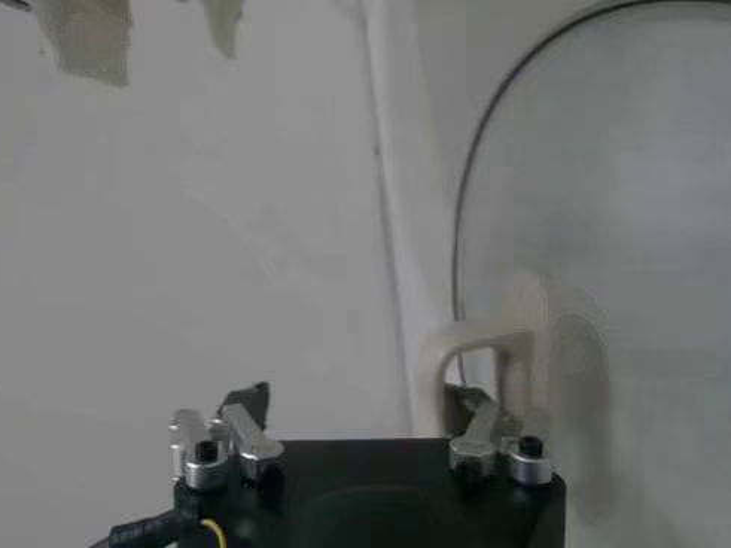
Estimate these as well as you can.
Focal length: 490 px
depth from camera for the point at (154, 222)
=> Estimated at 48.7 cm.
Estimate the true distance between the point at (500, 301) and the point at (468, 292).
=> Somewhere around 4.7 cm.
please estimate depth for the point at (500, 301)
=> The camera is 27.4 cm from the point at (500, 301).
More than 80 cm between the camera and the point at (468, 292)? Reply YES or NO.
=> NO
